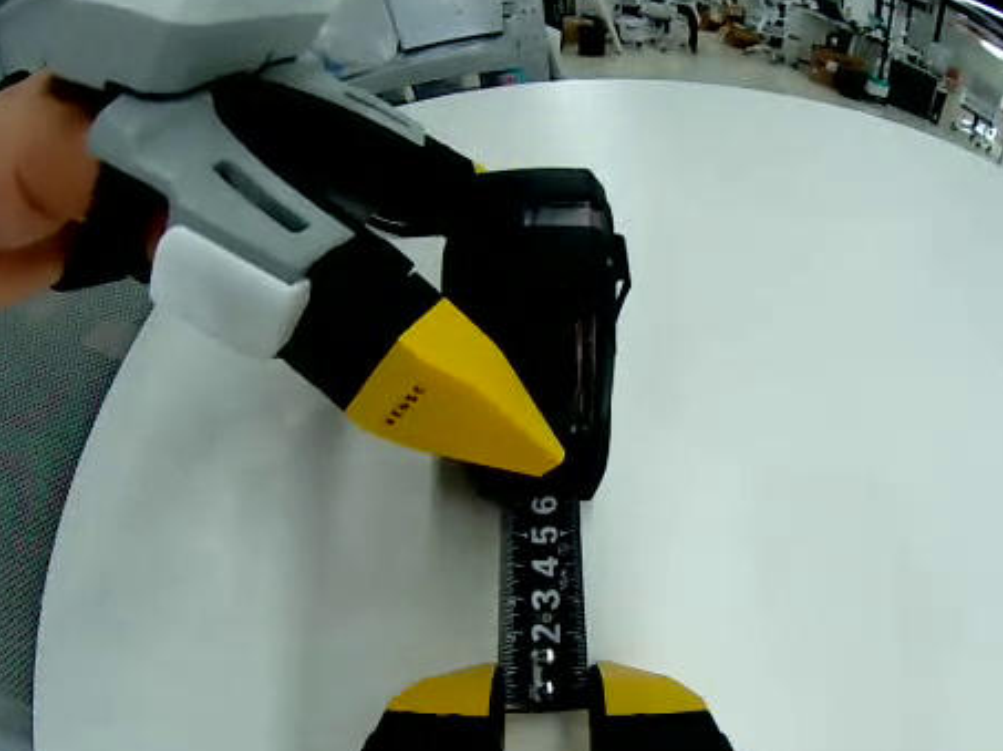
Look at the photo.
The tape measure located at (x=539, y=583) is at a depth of 12.1 centimeters.
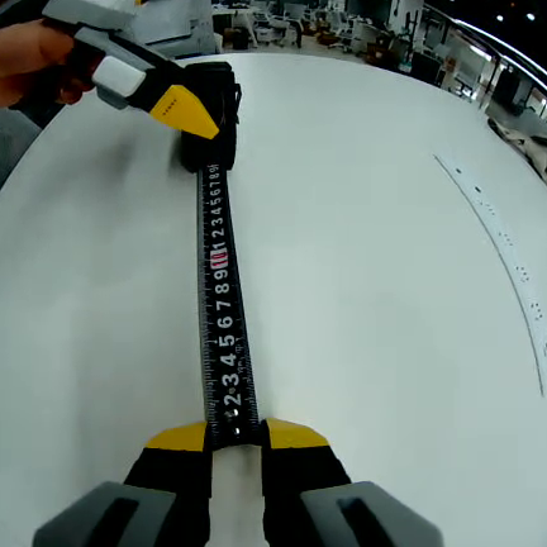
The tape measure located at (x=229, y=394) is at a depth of 11.6 centimeters.
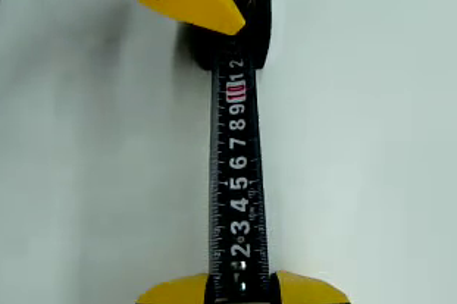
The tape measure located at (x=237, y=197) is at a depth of 12.4 centimeters.
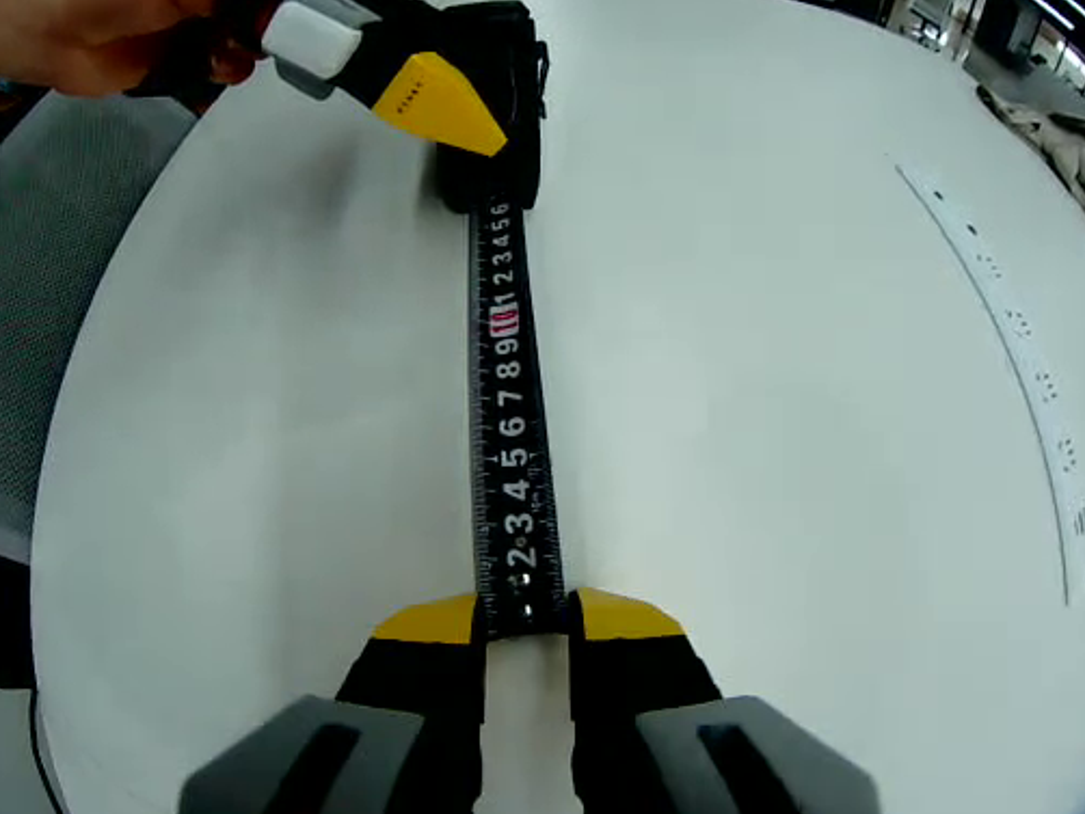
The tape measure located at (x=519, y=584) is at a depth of 11.1 centimeters.
